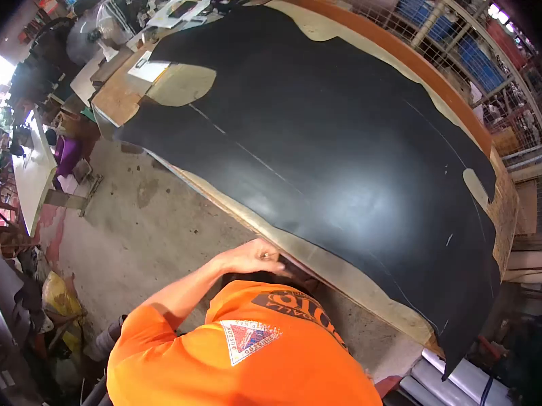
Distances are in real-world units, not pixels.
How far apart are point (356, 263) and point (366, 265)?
0.037 meters

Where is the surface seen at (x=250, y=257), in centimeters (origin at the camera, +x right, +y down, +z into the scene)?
(-4.2, 11.2, 41.4)

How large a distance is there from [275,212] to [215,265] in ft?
0.797

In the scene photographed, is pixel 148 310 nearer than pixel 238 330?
No

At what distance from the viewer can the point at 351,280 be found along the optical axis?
0.560 meters

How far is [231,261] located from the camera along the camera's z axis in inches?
15.97

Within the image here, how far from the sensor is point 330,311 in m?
1.275

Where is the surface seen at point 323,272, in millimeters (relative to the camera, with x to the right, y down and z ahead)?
(153, 200, 564)

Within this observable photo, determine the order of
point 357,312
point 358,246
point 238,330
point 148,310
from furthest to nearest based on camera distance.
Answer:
1. point 357,312
2. point 358,246
3. point 148,310
4. point 238,330

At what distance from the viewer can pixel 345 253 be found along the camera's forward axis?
57.5 centimetres

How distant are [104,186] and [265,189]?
1759 mm

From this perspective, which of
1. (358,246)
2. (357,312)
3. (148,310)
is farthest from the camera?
(357,312)

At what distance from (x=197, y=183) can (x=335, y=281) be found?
1.644ft

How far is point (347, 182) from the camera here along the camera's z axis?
23.87 inches

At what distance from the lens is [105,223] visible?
4.652 ft

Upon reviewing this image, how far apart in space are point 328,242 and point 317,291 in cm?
82.3

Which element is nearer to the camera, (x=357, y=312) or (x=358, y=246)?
(x=358, y=246)

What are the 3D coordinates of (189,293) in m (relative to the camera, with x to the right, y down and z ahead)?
(-0.166, 0.186, 0.376)

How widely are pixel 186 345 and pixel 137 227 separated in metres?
1.534

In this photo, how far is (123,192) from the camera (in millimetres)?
1436

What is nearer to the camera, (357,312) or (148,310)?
(148,310)

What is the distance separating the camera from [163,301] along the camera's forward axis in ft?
1.149

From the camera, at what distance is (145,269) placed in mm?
1342
